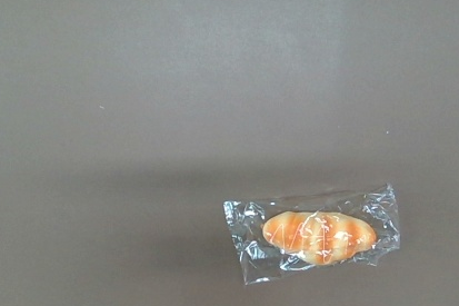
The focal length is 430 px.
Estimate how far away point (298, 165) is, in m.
0.508
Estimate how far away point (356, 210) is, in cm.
50.7
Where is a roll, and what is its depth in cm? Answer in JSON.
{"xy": [317, 237], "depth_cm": 49.0}
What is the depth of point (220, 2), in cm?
46.7
